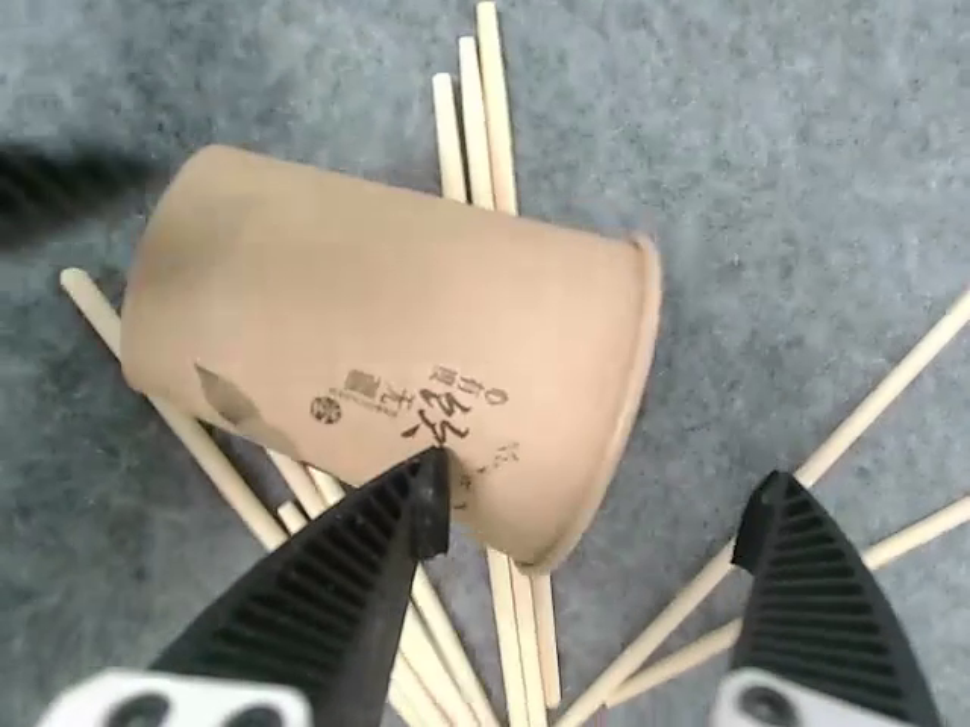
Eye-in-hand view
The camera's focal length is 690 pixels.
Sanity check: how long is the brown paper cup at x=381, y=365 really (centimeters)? Probably 11.1cm.
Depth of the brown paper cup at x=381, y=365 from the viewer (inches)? The camera is 5.5in from the brown paper cup at x=381, y=365.
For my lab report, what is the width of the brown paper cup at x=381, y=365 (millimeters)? Something like 66mm.
